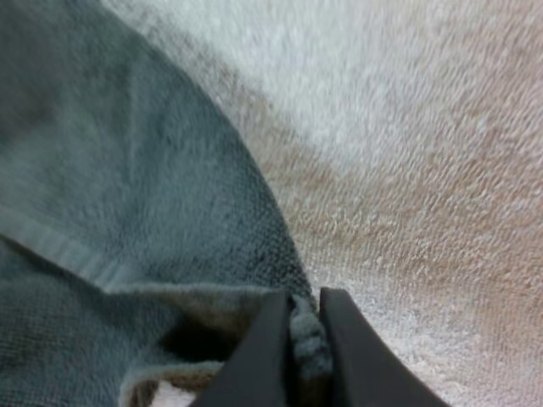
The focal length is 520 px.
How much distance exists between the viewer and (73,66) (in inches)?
7.24

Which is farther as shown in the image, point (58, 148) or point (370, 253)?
point (370, 253)

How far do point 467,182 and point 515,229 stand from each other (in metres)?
0.03

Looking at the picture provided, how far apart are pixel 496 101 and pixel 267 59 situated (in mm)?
107

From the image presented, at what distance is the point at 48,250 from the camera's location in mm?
180

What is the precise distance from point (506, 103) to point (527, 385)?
0.13 m

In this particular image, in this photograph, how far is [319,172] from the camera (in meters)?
0.25

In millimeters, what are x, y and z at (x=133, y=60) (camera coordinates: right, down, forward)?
(-50, -53, 182)

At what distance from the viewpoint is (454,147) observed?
0.24 meters

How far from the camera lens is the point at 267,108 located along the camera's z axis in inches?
9.84

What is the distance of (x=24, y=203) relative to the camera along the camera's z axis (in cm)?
18.5

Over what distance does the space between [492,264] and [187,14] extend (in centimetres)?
18.6

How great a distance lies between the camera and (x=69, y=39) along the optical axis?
18.2 centimetres

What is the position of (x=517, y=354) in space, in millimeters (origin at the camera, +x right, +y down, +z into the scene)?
(111, 66, 241)

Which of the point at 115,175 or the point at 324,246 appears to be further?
the point at 324,246

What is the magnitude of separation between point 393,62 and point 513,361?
14.9 cm

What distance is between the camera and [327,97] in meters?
0.25

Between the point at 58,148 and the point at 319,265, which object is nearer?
the point at 58,148

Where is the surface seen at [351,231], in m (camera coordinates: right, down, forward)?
(0.036, 0.010, 0.248)

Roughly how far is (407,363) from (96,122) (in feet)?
0.57

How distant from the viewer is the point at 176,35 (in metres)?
0.25
